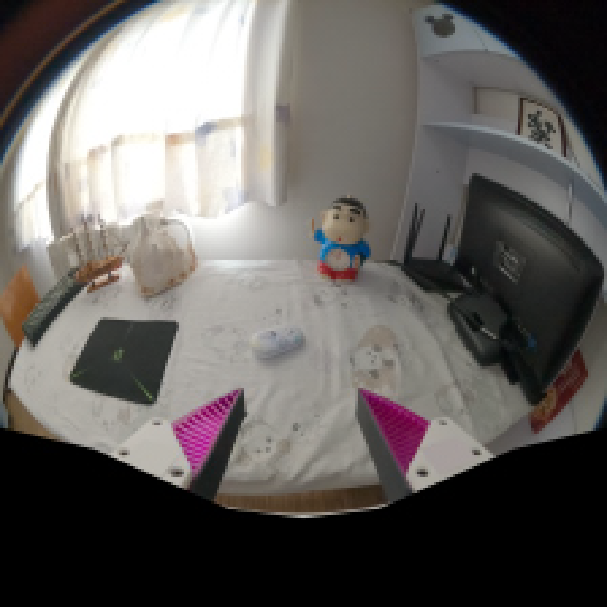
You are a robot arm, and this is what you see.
<question>How far does the camera sit from the spot at (410,440)? A rough figure will do. Don't use digits.</question>
<answer>Nine centimetres</answer>
<question>which is deeper the spot at (462,234) or the spot at (288,462)</question>
<answer>The spot at (462,234)</answer>
<question>which one is more distant the spot at (361,188) or the spot at (128,331)</question>
<answer>The spot at (361,188)</answer>
<question>Camera distance of the spot at (375,378)? A rough figure will do. Don't use digits.</question>
<answer>Forty-one centimetres</answer>
